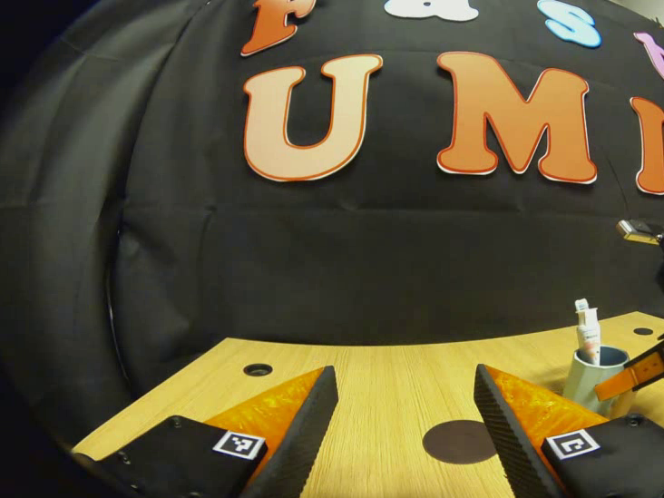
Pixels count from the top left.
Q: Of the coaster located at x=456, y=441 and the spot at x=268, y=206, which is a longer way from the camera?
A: Looks like the spot at x=268, y=206.
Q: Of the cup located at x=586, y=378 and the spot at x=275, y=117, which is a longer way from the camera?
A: Looks like the spot at x=275, y=117.
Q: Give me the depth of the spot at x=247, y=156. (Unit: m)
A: Approximately 0.618 meters.
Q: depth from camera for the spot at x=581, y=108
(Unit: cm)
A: I'd say 40.2 centimeters.
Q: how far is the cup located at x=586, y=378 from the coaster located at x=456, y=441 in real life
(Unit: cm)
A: Just about 19.4 centimeters.
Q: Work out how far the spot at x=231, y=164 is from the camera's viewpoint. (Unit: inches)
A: Close to 24.8 inches.
